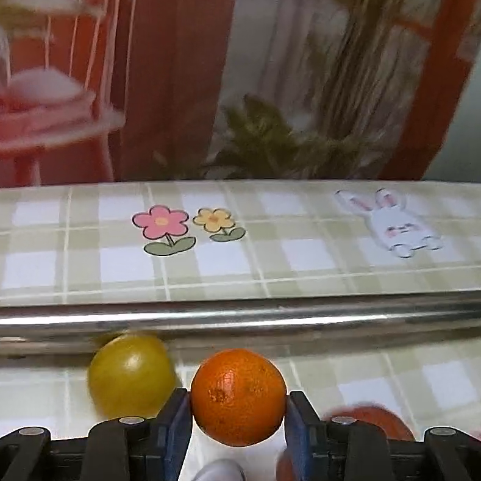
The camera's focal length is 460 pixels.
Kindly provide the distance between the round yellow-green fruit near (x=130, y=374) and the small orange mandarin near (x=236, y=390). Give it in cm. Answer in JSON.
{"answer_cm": 8.1}
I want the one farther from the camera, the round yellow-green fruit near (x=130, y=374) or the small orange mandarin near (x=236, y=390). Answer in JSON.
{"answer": "round yellow-green fruit"}
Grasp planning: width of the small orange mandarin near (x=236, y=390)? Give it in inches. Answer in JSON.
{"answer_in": 1.2}
